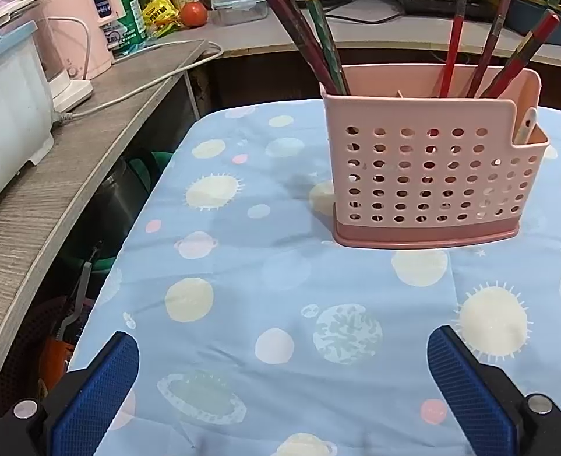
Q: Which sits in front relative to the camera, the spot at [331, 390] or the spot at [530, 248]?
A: Closer: the spot at [331, 390]
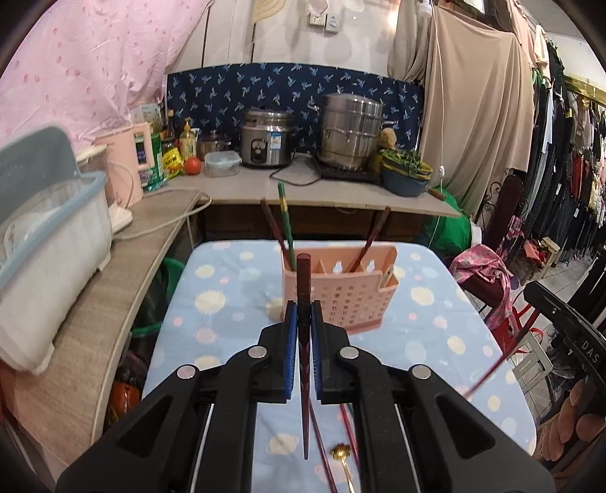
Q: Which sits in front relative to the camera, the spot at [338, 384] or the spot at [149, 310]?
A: Closer: the spot at [338, 384]
